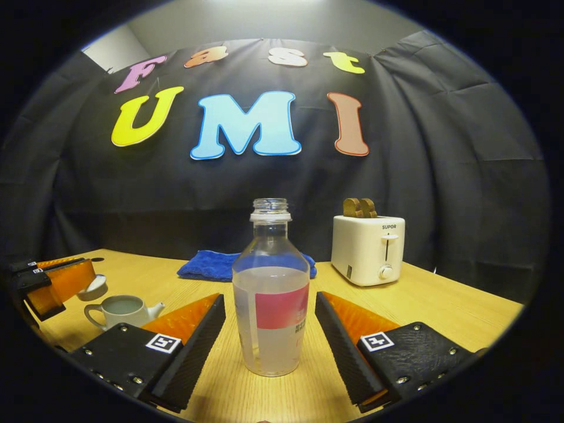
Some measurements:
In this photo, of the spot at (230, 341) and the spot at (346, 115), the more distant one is the spot at (346, 115).
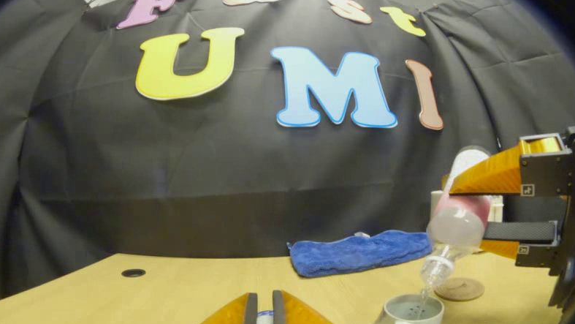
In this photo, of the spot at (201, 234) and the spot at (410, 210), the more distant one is the spot at (410, 210).
